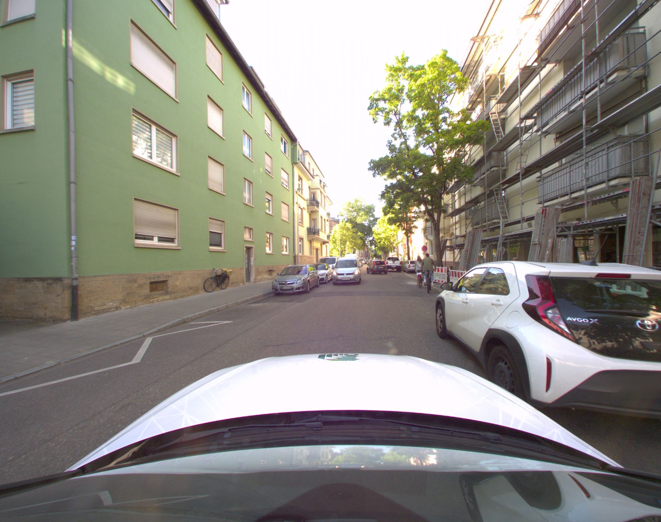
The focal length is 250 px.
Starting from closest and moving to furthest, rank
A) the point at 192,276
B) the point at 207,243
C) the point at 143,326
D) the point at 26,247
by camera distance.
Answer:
the point at 143,326 < the point at 26,247 < the point at 192,276 < the point at 207,243

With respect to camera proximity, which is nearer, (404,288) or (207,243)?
(207,243)

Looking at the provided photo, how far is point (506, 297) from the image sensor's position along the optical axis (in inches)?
103

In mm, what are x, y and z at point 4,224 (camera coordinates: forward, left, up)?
(6719, 8970, 930)

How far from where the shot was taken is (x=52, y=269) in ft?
21.4

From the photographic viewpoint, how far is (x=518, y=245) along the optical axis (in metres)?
12.3

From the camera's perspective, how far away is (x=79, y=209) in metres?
6.70

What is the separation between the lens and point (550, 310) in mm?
2238

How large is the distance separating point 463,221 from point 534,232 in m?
13.1

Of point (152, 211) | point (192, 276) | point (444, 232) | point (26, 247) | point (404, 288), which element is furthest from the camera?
point (444, 232)

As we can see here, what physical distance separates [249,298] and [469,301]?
9191 millimetres

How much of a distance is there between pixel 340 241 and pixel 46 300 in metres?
54.7

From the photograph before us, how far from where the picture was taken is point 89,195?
22.8 ft

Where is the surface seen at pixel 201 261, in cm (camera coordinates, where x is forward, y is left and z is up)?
(1135, 613, -11)

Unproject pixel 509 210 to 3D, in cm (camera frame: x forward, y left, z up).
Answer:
(1311, -924, 255)

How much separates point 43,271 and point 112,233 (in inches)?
69.0

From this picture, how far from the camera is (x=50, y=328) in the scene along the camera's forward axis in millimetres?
5856

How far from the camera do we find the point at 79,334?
18.2ft

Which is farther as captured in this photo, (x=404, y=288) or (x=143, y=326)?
(x=404, y=288)

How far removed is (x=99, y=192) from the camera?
7174mm

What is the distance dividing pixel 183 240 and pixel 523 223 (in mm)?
15565

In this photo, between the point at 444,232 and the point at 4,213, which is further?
the point at 444,232

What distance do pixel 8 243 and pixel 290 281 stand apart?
8.51 metres
